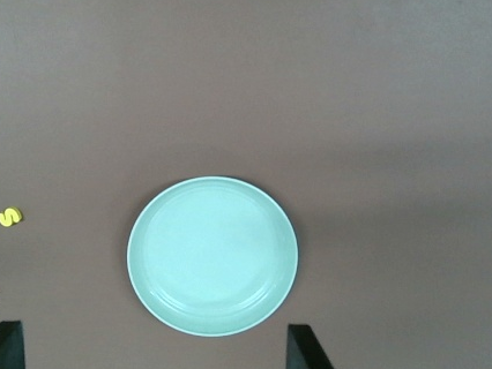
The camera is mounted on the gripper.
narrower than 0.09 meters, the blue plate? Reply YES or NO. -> NO.
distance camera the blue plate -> 0.538 meters.
